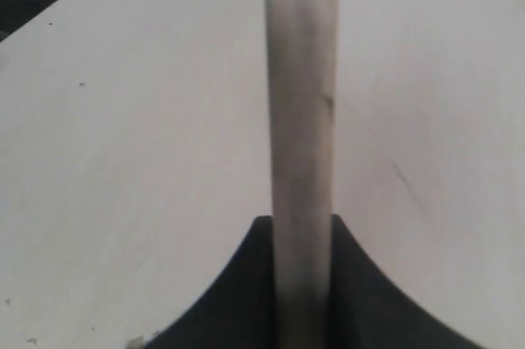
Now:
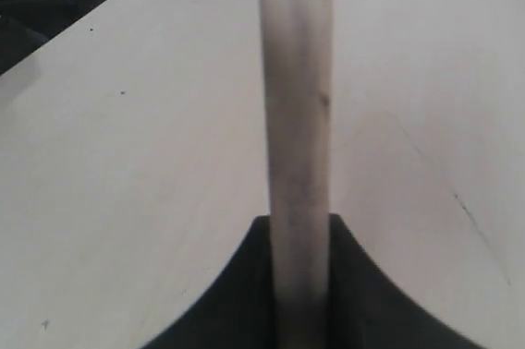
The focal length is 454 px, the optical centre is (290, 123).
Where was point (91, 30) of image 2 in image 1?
[51, 24]
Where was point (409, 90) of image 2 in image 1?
[360, 76]
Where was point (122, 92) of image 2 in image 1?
[81, 84]
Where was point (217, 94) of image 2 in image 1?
[176, 84]
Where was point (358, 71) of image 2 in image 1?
hidden
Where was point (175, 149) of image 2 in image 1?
[134, 137]
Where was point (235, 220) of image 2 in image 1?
[192, 201]
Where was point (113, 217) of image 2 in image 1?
[74, 202]
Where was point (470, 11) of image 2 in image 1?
[420, 0]
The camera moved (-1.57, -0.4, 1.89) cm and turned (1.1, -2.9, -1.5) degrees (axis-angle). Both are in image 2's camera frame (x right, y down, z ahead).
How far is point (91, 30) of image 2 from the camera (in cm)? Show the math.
Same point in image 1: (51, 24)
Lens distortion: small
With the camera's turn undone = (51, 24) rotated by (-1.1, 2.9, 1.5) degrees = (83, 30)
Shift in x = 83 - 91 = -8 px, too small to triangulate
Depth ~ 41.1 cm
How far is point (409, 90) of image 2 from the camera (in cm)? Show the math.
Same point in image 1: (360, 76)
Lens distortion: small
With the camera's turn undone = (360, 76) rotated by (-1.1, 2.9, 1.5) degrees = (385, 87)
Shift in x = 385 - 409 = -24 px
Pixels from centre = 385 - 290 = 95 px
Depth = (focal length * move right - pixels from centre * move ahead) / shift = (454 * (-1.57) - 95 * 1.89) / (-24) = (-712.78 - 179.55) / (-24) = -892.33 / (-24) = 37.2 cm
